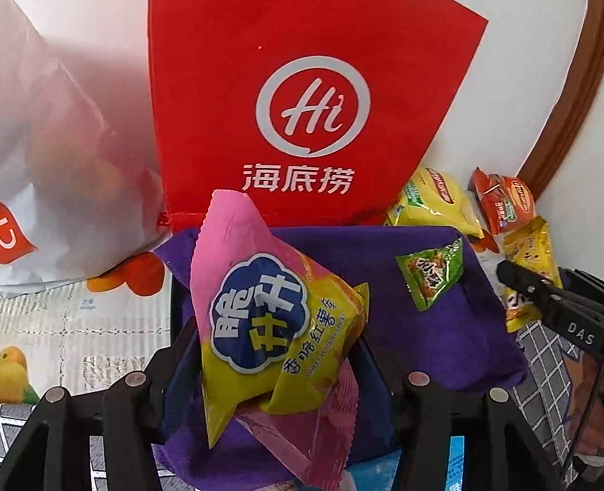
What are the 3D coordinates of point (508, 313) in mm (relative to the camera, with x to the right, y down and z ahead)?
(162, 52, 179)

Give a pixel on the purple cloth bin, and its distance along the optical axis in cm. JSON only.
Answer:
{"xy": [461, 336], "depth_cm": 27.2}

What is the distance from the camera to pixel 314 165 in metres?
0.232

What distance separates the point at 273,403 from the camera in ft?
0.286

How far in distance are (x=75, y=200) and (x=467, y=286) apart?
39.7 centimetres

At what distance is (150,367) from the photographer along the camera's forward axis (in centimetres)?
7.5

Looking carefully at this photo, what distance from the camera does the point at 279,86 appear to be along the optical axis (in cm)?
17.0

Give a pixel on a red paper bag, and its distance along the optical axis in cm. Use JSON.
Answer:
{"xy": [305, 109], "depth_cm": 18.9}

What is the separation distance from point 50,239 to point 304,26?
0.746 ft

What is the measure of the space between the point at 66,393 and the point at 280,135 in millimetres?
200

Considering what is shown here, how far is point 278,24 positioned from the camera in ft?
0.441

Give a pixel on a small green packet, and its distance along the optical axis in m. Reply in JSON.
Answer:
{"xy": [430, 277], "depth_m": 0.289}

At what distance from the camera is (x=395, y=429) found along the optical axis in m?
0.063

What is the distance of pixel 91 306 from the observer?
20.9 cm

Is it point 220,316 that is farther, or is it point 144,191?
point 144,191

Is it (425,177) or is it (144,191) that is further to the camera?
(425,177)

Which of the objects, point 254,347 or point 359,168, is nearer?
point 254,347

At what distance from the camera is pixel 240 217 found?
9.6 cm

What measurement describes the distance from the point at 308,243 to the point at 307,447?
0.206 metres

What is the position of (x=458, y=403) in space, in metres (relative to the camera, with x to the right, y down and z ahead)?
(0.048, 0.047, 0.068)
